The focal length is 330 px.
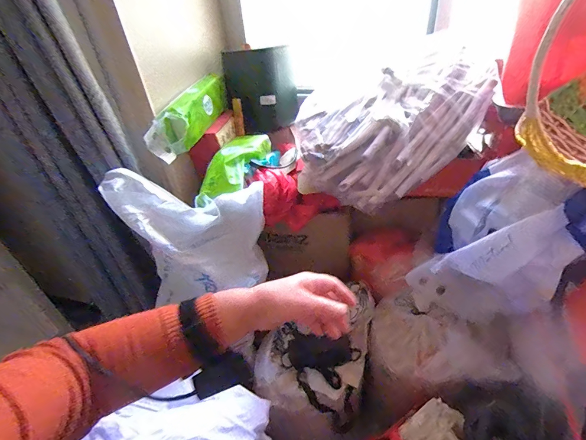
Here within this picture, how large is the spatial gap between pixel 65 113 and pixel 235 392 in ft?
2.555

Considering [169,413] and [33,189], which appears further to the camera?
[33,189]

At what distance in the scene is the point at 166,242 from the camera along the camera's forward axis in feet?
2.642

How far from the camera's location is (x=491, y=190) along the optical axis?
0.686m

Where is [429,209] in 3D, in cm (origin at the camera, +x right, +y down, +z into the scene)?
(41.2, -3.3, 100.3)

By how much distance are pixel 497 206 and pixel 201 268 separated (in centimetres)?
69.3

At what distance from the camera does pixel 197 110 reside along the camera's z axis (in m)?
0.932

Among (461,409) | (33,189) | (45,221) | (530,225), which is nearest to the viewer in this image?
(530,225)

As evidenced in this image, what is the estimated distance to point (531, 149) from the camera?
0.552 m

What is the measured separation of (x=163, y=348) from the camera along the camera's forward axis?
39.1cm

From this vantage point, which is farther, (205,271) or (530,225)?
(205,271)

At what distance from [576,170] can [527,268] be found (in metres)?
0.201

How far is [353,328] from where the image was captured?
38.19 inches

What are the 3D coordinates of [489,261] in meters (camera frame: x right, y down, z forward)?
(0.386, 0.081, 0.651)

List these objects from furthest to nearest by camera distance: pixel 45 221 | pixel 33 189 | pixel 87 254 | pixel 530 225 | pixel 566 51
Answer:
1. pixel 87 254
2. pixel 45 221
3. pixel 33 189
4. pixel 566 51
5. pixel 530 225

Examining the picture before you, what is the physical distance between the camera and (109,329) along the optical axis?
1.220 feet

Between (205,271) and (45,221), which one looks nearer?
(205,271)

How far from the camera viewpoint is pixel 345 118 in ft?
2.504

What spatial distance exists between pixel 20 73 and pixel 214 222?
49.1 cm

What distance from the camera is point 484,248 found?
2.140ft

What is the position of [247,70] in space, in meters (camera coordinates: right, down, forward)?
(-0.142, -0.471, 1.042)

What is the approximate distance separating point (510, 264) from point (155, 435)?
79.0cm

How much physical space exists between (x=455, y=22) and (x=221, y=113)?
2.417ft
